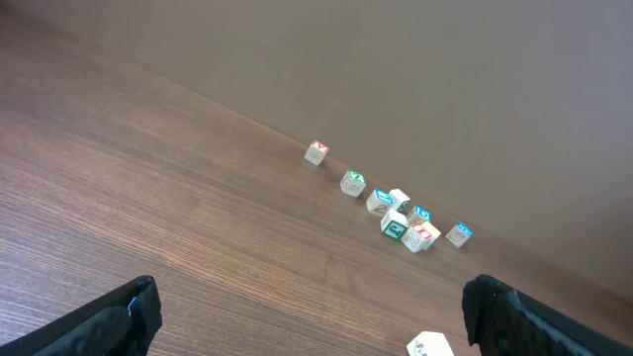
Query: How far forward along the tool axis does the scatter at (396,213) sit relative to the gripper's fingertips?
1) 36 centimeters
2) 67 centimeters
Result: 1
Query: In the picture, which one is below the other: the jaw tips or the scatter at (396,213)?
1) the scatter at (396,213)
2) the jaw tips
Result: 2
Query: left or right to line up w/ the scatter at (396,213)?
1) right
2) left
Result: 1
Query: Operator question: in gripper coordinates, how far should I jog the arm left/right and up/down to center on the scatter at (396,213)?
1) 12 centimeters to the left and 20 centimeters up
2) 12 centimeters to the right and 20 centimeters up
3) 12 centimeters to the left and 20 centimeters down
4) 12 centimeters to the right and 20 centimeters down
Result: 4
